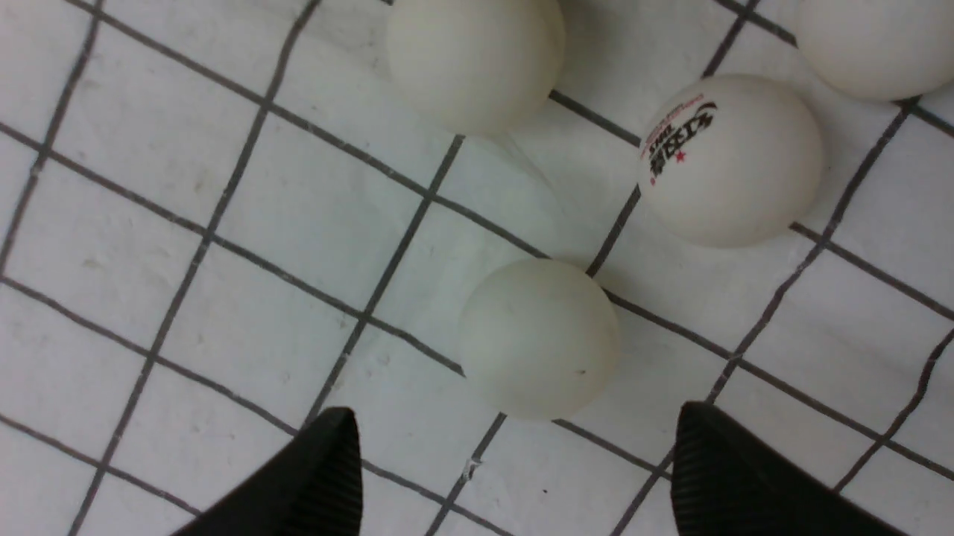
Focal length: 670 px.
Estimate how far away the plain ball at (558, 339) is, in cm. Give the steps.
Physical size ≈ 3.9 cm
Edges: (459, 339), (619, 339)
Apparent size = 619 - 459 = 160 px
Depth = focal length * physical size / apparent size = 670 * 3.9 / 160 = 16.3 cm
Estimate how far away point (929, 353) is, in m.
0.186
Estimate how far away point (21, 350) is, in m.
0.195
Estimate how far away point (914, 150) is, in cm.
17.5
